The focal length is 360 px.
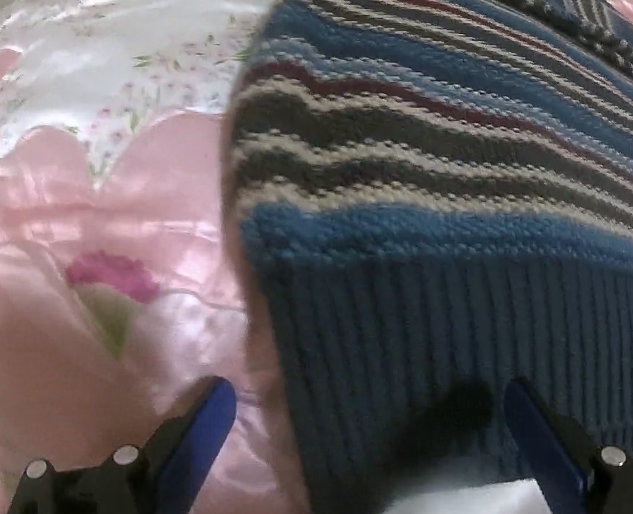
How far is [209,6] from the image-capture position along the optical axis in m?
0.159

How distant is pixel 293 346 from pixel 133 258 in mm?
61

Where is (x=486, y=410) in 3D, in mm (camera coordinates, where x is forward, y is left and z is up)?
(104, -57, -52)

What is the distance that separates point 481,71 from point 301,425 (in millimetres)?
179

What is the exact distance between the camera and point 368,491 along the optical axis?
9.5 centimetres

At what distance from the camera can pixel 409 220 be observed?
0.386 ft

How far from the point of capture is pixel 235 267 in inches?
4.50

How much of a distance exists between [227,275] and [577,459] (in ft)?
0.363

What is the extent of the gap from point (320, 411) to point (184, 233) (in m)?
0.071

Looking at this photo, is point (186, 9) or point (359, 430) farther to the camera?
point (186, 9)

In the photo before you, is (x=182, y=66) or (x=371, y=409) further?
(x=182, y=66)

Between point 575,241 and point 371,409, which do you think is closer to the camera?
point 371,409

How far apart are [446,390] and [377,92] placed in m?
0.116

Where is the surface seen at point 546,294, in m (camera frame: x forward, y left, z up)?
(0.118, -0.088, -0.013)

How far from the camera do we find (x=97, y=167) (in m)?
0.118

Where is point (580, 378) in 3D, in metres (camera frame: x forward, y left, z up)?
(0.110, -0.105, -0.048)

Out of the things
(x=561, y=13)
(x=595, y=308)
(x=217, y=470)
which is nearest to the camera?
(x=217, y=470)

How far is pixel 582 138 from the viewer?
0.151 meters

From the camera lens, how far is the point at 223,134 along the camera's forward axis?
13.0cm

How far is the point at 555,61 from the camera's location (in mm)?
179

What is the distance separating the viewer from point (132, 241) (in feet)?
0.366

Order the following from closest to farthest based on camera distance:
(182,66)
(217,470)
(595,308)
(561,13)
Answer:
(217,470) < (595,308) < (182,66) < (561,13)
